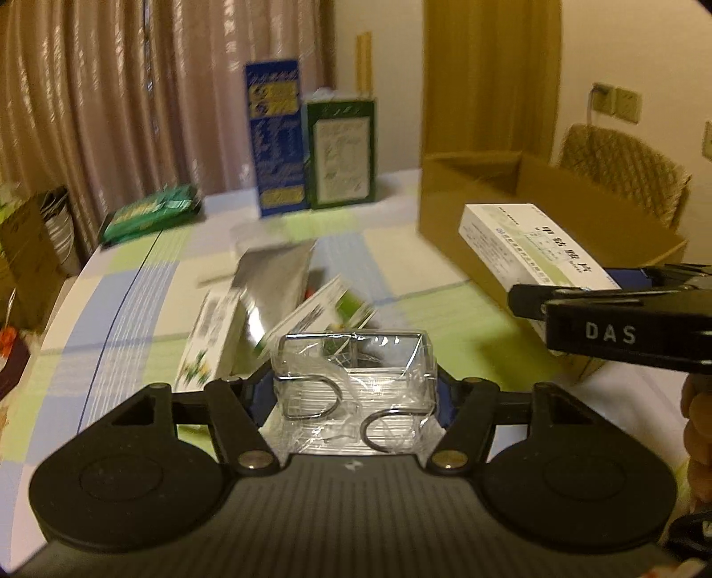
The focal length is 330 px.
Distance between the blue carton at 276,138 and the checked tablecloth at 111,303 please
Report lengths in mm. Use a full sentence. The straight-line distance between the blue carton at 276,138 and the checked tablecloth at 111,303 is 367 millimetres.
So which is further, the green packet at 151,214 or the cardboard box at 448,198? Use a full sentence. In terms of distance to the camera, between the green packet at 151,214 and the cardboard box at 448,198 the larger belongs to the green packet.
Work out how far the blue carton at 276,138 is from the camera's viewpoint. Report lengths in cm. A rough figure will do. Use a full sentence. Relative to the camera, the blue carton at 276,138 sits at a depth of 51 centimetres.
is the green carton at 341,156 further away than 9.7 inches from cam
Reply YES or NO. YES
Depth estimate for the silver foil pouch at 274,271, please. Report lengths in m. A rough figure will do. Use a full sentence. The depth of the silver foil pouch at 274,271 is 0.35 metres.
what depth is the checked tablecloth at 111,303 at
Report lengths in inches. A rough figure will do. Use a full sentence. The camera sees the checked tablecloth at 111,303 at a depth of 15 inches.
